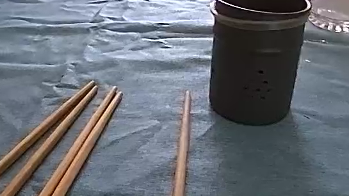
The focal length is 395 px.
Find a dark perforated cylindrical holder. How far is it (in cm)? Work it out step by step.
Position in the image: (257, 58)
Edges: (211, 52), (300, 55)
Size in the image = sqrt((300 - 211)^2 + (55 - 52)^2) = 89 px
True size ≈ 7.1 cm
Distance = focal length * true size / size in the image = 395 * 7.1 / 89 = 31.5 cm
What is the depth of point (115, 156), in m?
0.290
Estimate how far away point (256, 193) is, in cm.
25.7
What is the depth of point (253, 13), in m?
0.266
